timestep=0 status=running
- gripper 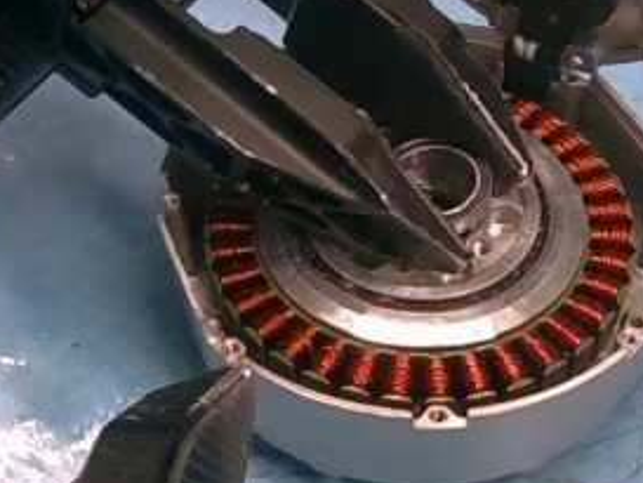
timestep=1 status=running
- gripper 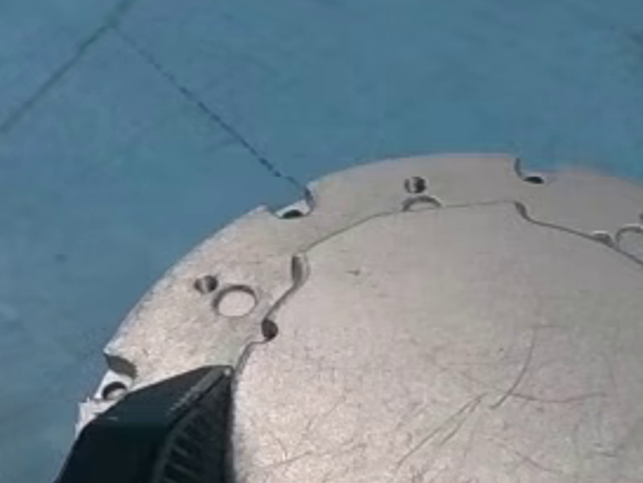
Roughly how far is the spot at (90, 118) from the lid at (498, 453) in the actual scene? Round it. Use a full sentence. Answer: The spot at (90, 118) and the lid at (498, 453) are 14 cm apart.
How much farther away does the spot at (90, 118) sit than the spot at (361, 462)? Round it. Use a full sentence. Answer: The depth of the spot at (90, 118) exceeds that of the spot at (361, 462) by 11 cm.
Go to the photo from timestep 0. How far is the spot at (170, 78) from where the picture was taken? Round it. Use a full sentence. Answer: The camera's distance to the spot at (170, 78) comes out to 15 cm.
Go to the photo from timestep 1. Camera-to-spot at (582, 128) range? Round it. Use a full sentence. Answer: Looking through the camera, the spot at (582, 128) is about 19 cm away.
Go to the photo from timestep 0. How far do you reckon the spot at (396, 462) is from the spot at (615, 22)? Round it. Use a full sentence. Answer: Measured in 3D, the distance from the spot at (396, 462) to the spot at (615, 22) is 9 cm.
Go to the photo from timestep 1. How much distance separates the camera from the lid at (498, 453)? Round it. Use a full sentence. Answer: Along the camera's viewing axis, the lid at (498, 453) is 9 cm out.
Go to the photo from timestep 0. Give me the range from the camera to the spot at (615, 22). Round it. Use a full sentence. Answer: The picture puts the spot at (615, 22) at a depth of 17 cm.
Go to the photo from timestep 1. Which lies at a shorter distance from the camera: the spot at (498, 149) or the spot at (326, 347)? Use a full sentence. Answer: Of the spot at (498, 149) and the spot at (326, 347), the one in front from the camera's view is the spot at (326, 347).
